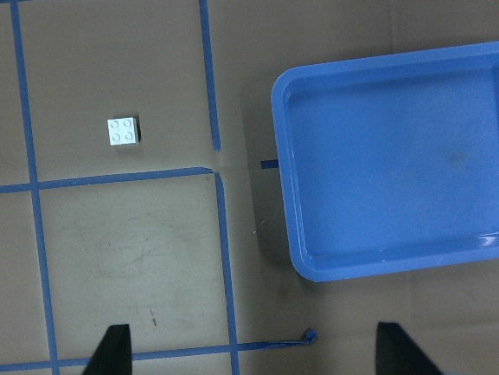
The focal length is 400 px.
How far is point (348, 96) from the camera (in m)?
0.514
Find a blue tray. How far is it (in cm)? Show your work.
Position in the image: (388, 139)
Edge pixels: (383, 56), (409, 269)
Span in the image = sqrt((409 - 383)^2 + (269 - 56)^2) = 215 px
Real span ≈ 26.2 cm
Distance from the camera = focal length * real span / span in the image = 400 * 26.2 / 215 = 48.7 cm
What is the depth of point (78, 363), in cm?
53.2
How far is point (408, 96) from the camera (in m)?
0.514
